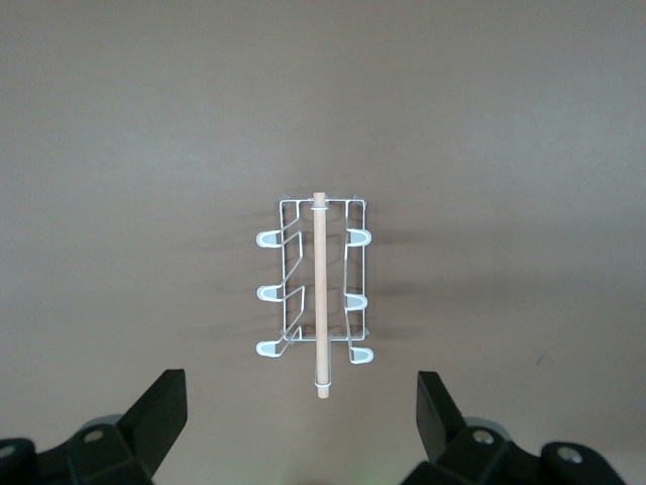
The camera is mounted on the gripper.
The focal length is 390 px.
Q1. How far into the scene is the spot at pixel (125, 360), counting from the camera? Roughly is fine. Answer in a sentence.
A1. In this image, the depth of the spot at pixel (125, 360) is roughly 66cm.

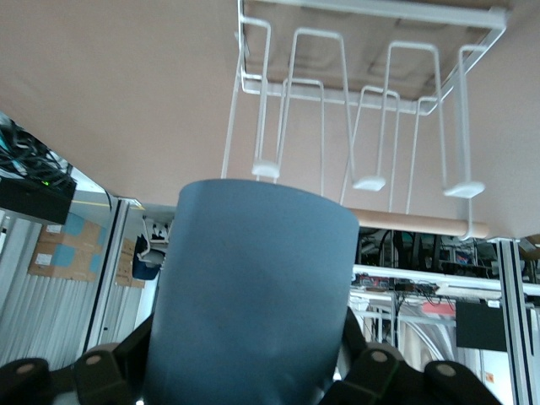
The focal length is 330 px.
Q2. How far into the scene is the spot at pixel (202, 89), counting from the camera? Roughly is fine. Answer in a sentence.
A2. In this image, the depth of the spot at pixel (202, 89) is roughly 42cm.

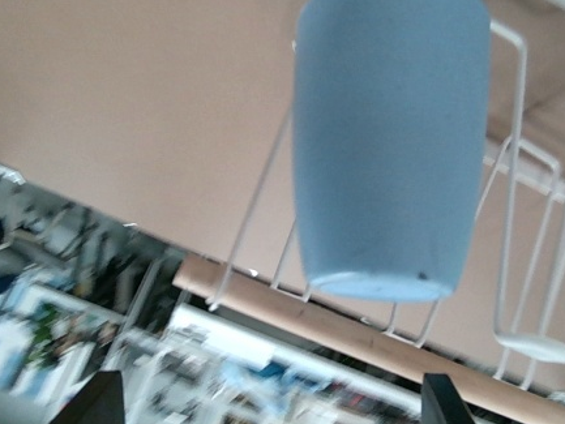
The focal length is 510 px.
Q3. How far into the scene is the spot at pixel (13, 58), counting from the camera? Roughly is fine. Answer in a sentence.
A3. In this image, the depth of the spot at pixel (13, 58) is roughly 48cm.

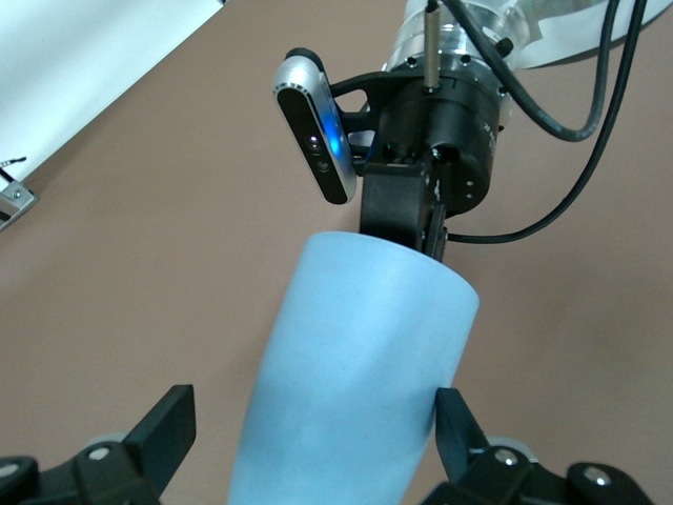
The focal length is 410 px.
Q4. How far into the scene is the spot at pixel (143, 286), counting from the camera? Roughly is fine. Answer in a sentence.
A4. In this image, the depth of the spot at pixel (143, 286) is roughly 52cm.

